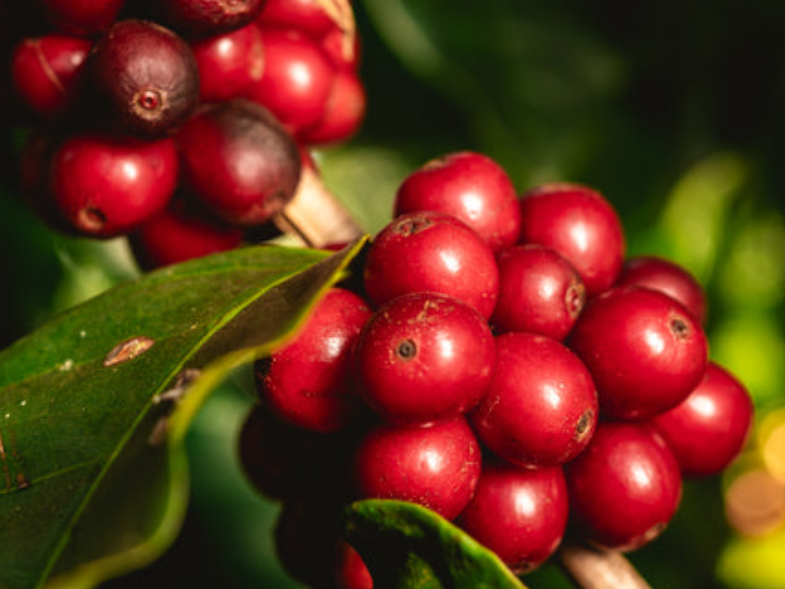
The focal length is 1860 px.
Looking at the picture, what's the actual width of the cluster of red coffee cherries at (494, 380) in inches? 2.0 inches
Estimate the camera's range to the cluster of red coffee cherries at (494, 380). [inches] 7.7 inches
